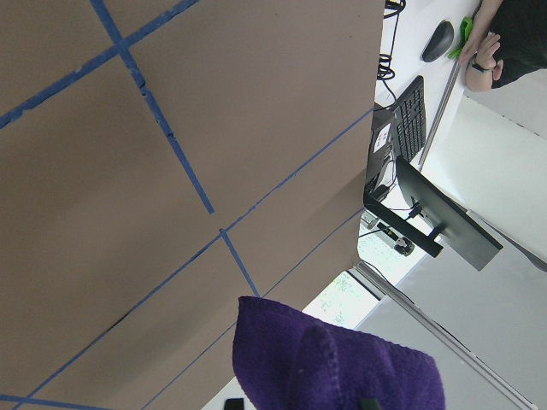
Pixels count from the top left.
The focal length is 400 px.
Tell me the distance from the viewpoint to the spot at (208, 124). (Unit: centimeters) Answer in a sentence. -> From the lens, the spot at (208, 124) is about 51.4 cm away.
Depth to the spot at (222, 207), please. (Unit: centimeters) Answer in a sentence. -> In camera coordinates, the spot at (222, 207) has a depth of 66.0 cm.
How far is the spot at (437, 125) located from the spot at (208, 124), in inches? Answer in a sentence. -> In the real scene, the spot at (437, 125) and the spot at (208, 124) are separated by 44.3 in, point to point.
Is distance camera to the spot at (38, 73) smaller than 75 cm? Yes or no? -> Yes.
